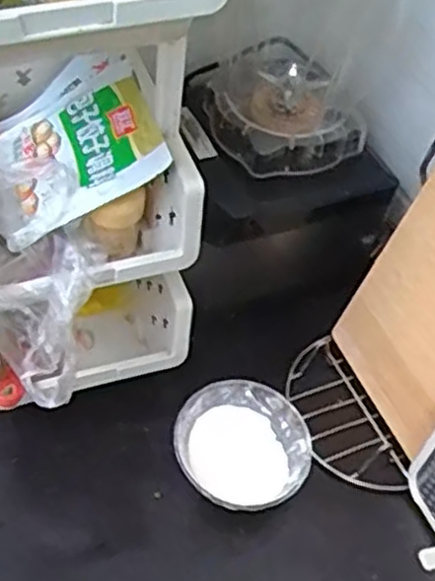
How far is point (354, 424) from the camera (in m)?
0.70
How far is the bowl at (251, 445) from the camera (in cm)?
67.2
